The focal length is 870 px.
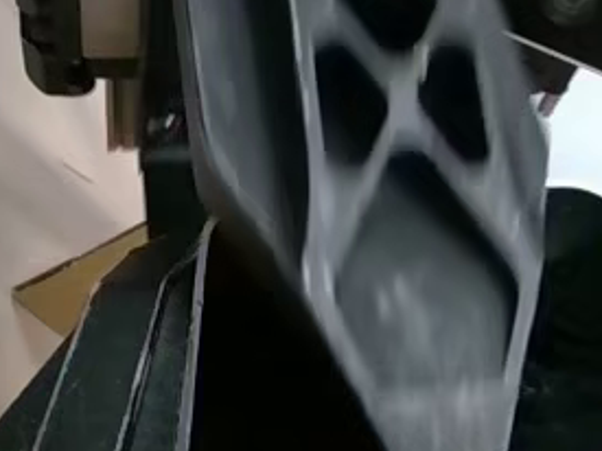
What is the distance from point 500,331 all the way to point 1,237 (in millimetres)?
192

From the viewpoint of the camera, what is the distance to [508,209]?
0.075 m

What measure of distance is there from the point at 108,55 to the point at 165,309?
7.6cm

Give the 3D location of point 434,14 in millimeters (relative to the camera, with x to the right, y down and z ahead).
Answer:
(11, -18, 72)

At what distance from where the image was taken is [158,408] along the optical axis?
69mm

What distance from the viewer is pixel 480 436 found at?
0.070m

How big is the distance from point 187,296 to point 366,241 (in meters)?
0.016

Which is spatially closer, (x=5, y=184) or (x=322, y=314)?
(x=322, y=314)

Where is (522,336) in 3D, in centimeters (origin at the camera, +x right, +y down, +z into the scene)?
(1.9, 1.0, 7.5)

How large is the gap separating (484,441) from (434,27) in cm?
3.4

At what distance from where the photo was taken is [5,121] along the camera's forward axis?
26.1cm

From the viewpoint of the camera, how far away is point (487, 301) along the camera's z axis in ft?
0.244

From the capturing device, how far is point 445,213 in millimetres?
73

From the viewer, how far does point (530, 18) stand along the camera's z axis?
0.136m

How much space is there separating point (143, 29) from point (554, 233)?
0.076m

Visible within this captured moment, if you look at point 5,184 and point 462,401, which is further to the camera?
point 5,184

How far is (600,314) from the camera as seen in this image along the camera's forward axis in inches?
2.90

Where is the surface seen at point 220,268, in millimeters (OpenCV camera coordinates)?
(-7, 4, 74)

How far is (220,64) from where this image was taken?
68 mm
